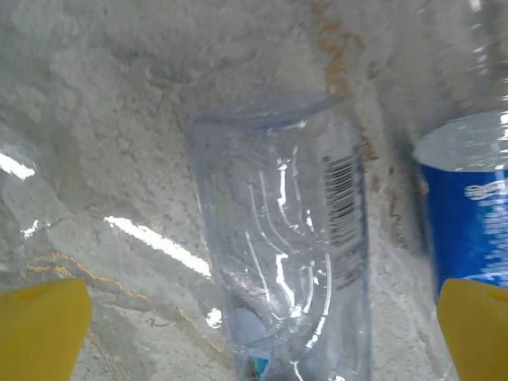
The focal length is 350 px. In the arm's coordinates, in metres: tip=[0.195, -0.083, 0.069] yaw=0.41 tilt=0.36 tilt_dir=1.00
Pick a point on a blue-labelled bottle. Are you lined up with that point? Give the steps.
Blue-labelled bottle: at (477, 211)
Spot straight below the gripper: (221, 218)
Offset right in the picture ~ 0.082 m
Offset up in the picture ~ 0.011 m
Picture right, in the arm's axes = (cos(yaw), sin(yaw)) = (cos(0.41), sin(0.41)) = (0.917, 0.399)
Picture up, in the arm's axes = (-sin(yaw), cos(yaw)) = (-0.399, 0.917)
Move = offset right * picture right + offset up * picture up = 0.082 * (0.917, 0.399) + 0.011 * (-0.399, 0.917) = (0.071, 0.043) m
New position = tip + move = (0.195, -0.083) + (0.071, 0.043) = (0.266, -0.040) m
Distance to move = sqrt(0.071**2 + 0.043**2) = 0.083 m
Lined up (within 0.02 m)? 0.083 >= 0.02, so no
